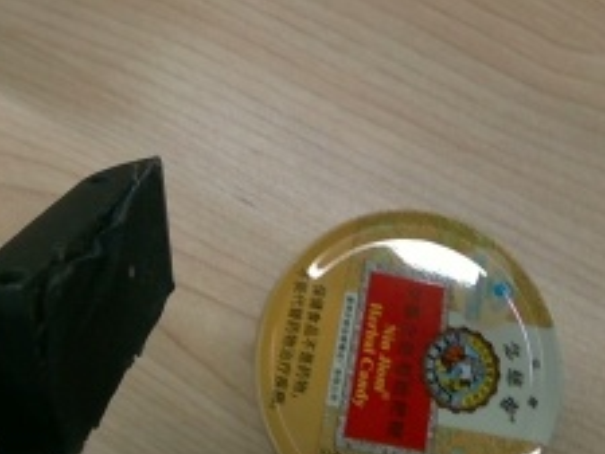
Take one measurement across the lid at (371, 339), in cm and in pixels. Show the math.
True size ≈ 6.6 cm
Opposite edges: (259, 339), (555, 339)
Apparent size = 555 − 259 = 296 px
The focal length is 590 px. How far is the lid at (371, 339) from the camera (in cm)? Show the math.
Depth = focal length × true size / apparent size = 590 × 6.6 / 296 = 13.2 cm
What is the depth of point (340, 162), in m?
0.172
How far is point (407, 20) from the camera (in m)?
0.190
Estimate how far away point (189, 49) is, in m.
0.180
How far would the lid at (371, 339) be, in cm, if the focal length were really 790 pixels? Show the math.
Depth = focal length × true size / apparent size = 790 × 6.6 / 296 = 17.6 cm
